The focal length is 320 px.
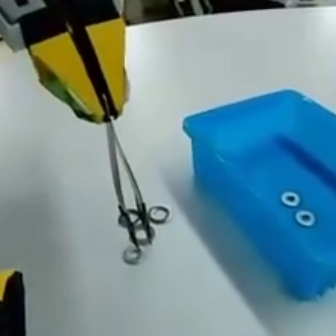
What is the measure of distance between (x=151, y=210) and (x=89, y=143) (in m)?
0.125

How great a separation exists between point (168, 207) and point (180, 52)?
37.9 cm

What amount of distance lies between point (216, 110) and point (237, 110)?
21mm

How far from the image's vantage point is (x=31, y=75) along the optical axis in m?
0.530

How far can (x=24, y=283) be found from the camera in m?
0.206

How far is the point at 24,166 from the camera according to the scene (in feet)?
1.038

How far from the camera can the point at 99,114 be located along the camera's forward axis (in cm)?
14.0

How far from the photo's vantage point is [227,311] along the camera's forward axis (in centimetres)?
18.2

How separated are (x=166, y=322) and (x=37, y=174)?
0.651 ft

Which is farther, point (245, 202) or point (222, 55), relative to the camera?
point (222, 55)

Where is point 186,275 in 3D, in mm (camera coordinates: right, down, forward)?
(11, 72, 206)

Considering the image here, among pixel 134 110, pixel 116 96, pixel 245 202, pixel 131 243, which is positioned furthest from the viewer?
pixel 134 110

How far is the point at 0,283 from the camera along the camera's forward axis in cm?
9.9

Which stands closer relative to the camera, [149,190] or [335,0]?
[149,190]

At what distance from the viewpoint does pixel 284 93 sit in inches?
11.30

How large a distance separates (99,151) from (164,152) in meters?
0.069

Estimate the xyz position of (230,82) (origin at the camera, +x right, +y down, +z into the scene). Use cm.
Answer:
(8.6, -11.8, 43.1)

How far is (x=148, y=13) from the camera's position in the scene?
2667 mm

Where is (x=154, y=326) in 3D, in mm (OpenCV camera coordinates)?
(-11, 96, 179)

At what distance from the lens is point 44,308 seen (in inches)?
7.52

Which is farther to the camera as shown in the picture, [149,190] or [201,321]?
[149,190]

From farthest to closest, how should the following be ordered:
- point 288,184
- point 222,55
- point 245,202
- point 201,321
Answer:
1. point 222,55
2. point 288,184
3. point 245,202
4. point 201,321

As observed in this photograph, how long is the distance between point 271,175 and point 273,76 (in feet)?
0.747
